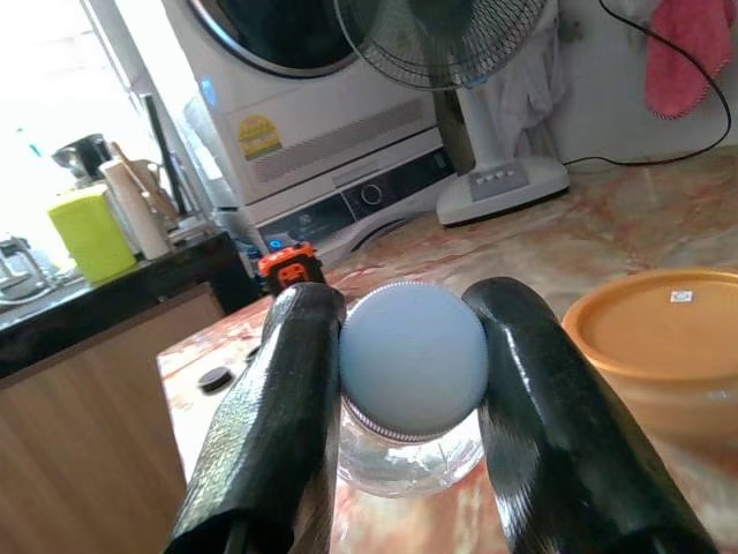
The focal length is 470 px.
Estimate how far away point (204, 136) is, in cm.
109.0
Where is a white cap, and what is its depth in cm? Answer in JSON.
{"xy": [413, 343], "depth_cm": 8.4}
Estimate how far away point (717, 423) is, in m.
0.241
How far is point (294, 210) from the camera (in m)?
1.098
